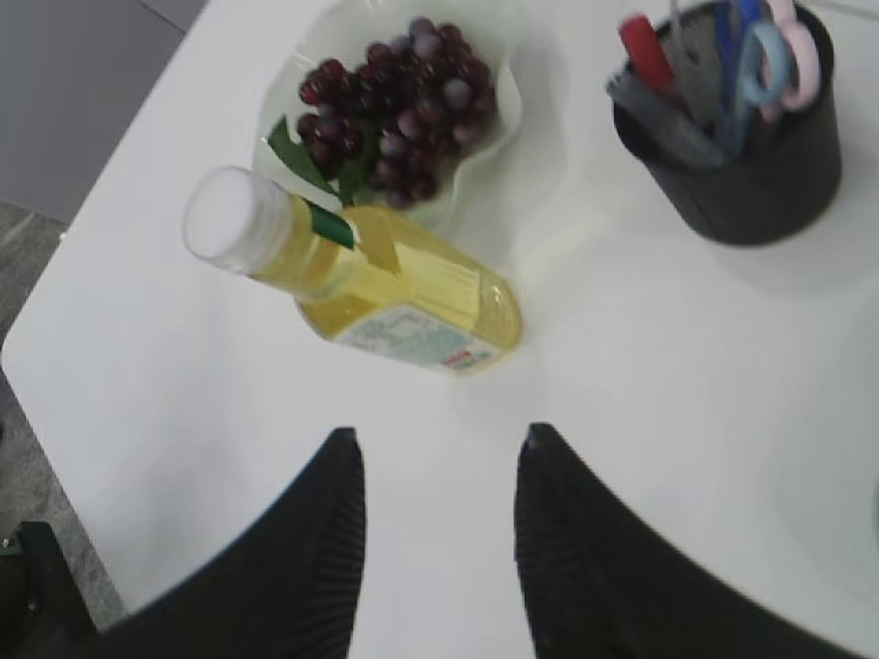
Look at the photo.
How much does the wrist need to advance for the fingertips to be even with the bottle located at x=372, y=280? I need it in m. 0.175
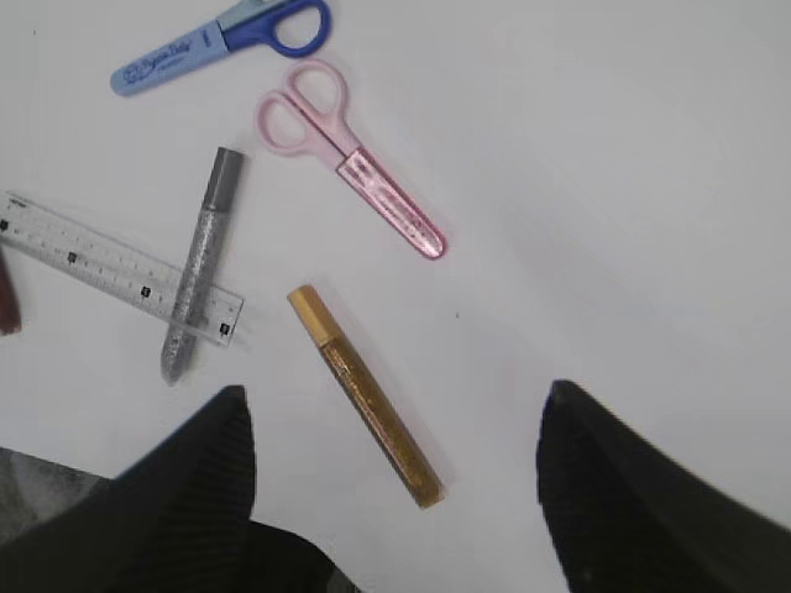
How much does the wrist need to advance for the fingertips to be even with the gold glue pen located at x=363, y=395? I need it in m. 0.153
